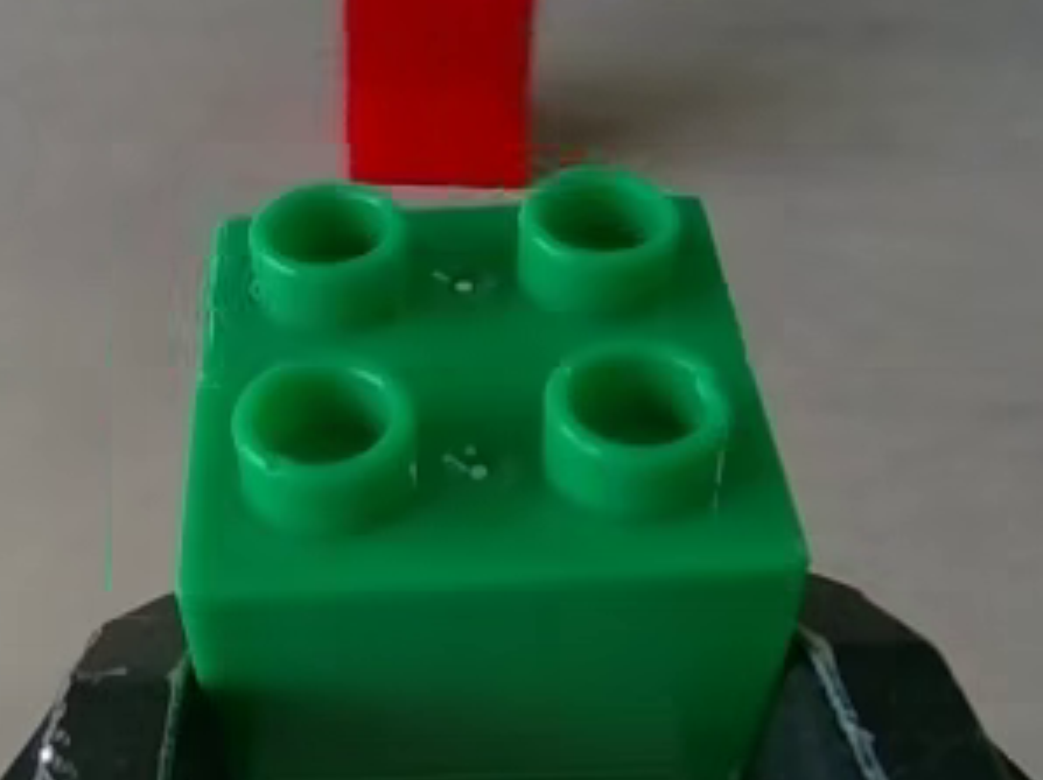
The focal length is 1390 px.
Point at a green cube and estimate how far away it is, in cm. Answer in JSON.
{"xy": [495, 536], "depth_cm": 7.3}
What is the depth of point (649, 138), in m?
0.242
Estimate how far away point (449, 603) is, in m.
0.073
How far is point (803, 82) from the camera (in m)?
0.254
